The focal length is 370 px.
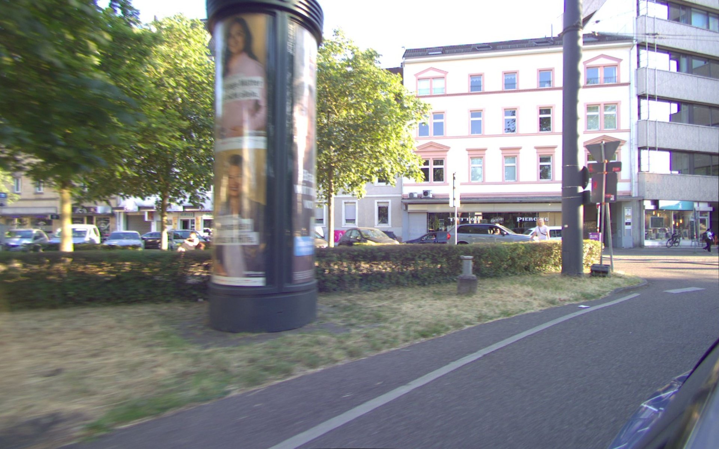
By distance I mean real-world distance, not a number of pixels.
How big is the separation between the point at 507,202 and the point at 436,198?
18.9 ft

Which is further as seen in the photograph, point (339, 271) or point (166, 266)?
point (339, 271)

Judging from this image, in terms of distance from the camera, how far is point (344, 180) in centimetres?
1668

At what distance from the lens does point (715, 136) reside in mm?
30108

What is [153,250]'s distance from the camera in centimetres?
637

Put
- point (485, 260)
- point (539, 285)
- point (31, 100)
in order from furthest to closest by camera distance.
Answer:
point (485, 260) > point (539, 285) > point (31, 100)

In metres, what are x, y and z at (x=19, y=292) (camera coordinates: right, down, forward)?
(-5.12, 1.06, 5.67)

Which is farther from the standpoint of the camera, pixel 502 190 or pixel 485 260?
pixel 502 190

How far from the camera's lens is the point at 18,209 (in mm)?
38826

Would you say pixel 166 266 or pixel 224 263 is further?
pixel 166 266

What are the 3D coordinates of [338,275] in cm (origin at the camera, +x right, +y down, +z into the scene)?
(-34, 110, 760)

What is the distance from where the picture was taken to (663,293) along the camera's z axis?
307 inches

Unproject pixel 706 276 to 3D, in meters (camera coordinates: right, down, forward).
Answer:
(9.97, 1.53, 10.54)

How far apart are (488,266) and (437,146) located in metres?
23.3

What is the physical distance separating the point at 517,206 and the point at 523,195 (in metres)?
1.00

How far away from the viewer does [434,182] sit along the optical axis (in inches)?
1235

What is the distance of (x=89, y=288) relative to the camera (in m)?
5.89

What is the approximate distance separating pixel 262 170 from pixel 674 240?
3463cm

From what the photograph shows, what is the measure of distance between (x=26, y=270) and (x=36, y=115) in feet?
9.20

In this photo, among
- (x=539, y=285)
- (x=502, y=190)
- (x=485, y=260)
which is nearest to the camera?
(x=539, y=285)

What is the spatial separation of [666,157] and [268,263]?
131 feet

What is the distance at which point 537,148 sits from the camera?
98.2 feet

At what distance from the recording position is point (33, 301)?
5.73 meters
